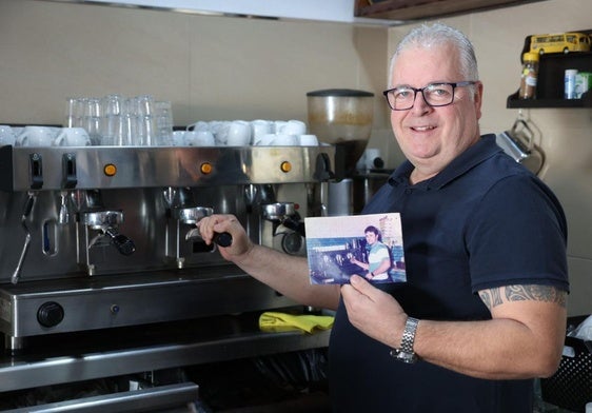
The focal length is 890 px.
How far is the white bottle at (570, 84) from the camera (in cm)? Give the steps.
Endpoints: (571, 69), (568, 99)
True span ≈ 8.2 cm
Span in pixels = √((571 - 568)² + (99 - 69)²) = 30 px
Depth = focal length · true span / span in pixels = 890 · 8.2 / 30 = 243.3 cm
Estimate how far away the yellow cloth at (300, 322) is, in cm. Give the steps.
Endpoints: (258, 321), (332, 323)
True span ≈ 19.3 cm
Span in pixels = √((332 - 258)² + (323 - 321)²) = 74 px
Depth = focal length · true span / span in pixels = 890 · 19.3 / 74 = 232.1 cm
